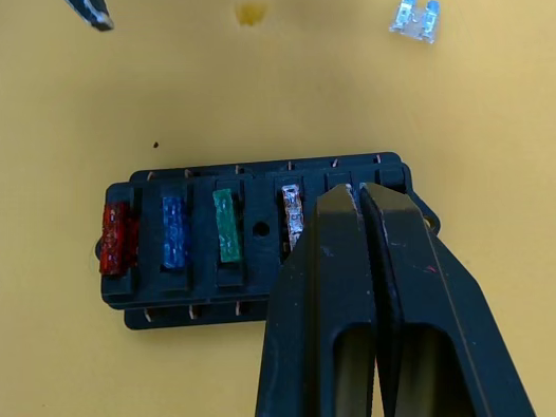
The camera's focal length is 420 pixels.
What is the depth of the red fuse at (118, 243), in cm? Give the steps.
Physical size ≈ 2.1 cm
Edge pixels: (117, 274), (120, 201)
Size in the image = sqrt((120 - 117)^2 + (274 - 201)^2) = 73 px
Depth = focal length * physical size / size in the image = 420 * 2.1 / 73 = 12.1 cm
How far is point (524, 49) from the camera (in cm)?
16.2
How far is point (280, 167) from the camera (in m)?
0.14
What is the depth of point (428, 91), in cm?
15.8
